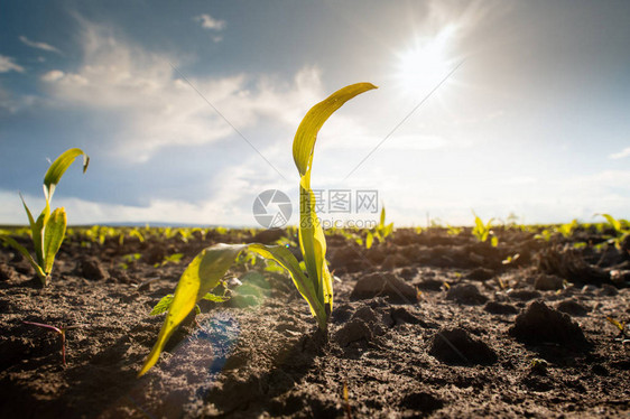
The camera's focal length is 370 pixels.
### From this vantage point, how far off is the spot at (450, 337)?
21.4 cm.

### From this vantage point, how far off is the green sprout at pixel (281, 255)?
18.6 cm.

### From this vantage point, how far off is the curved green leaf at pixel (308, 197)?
19.3 cm.

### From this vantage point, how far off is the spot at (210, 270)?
13.8 cm.

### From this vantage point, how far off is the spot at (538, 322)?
24.0 cm.

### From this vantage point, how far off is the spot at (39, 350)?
16.8 cm.

